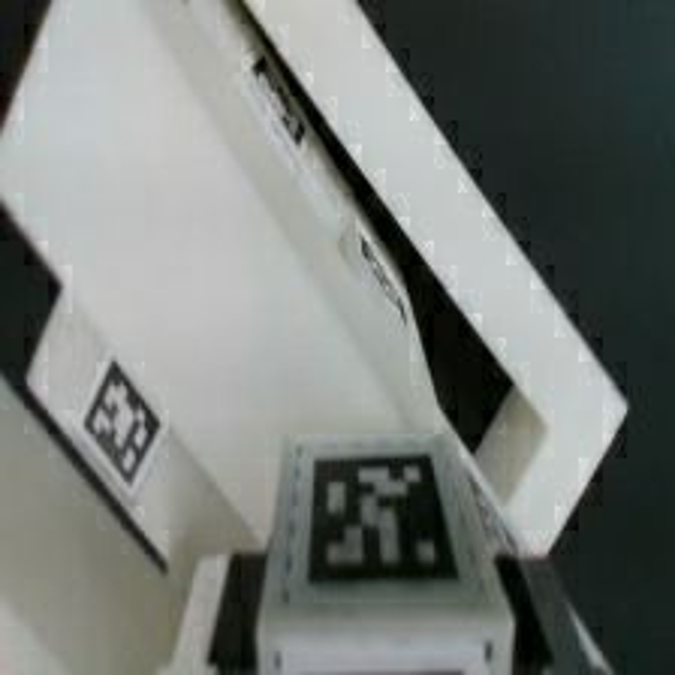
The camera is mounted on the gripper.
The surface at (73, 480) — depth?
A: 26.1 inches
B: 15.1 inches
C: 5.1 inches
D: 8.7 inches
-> C
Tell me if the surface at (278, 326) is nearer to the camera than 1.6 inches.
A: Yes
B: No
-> B
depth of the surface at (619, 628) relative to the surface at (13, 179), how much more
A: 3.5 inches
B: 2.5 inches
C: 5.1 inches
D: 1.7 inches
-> C
